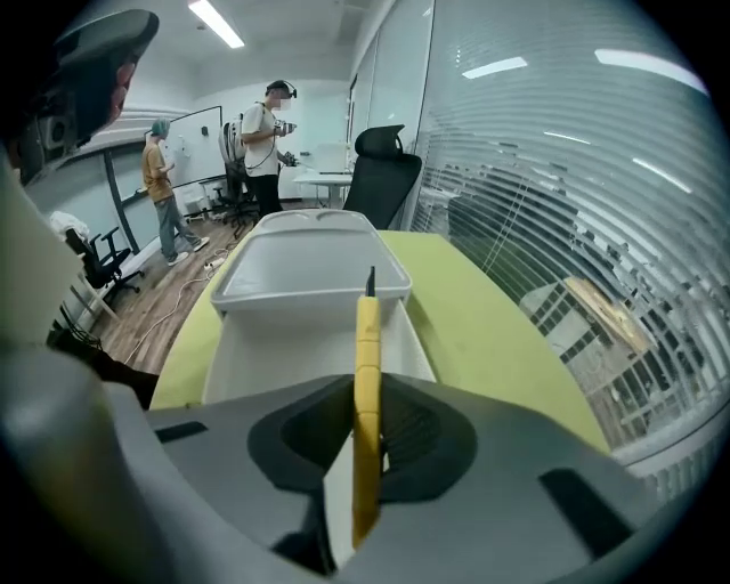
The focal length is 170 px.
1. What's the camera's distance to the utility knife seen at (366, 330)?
4.0 in.
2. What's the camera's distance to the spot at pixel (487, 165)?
13.4 in.
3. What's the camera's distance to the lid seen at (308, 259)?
7.4 in.
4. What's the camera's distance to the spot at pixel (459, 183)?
18.0 in.
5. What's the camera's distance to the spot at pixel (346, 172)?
52.8 in.
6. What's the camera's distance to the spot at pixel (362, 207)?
34.1 in.
